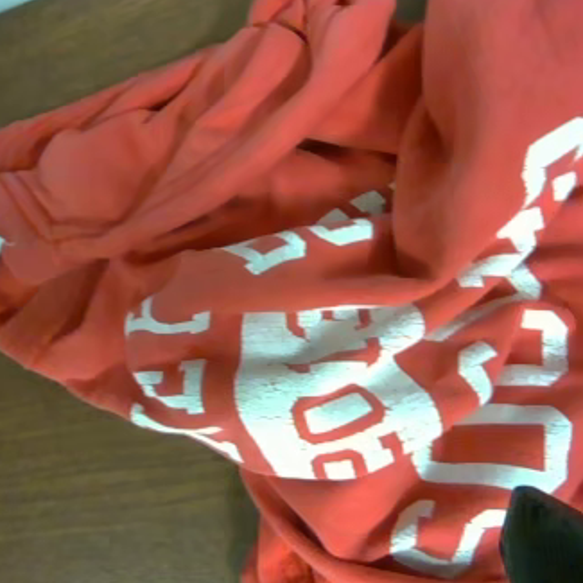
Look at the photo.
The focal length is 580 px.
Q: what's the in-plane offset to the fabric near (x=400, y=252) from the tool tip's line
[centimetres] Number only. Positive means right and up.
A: +5.9, +0.6
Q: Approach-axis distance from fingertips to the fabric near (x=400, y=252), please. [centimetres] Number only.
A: 11.3
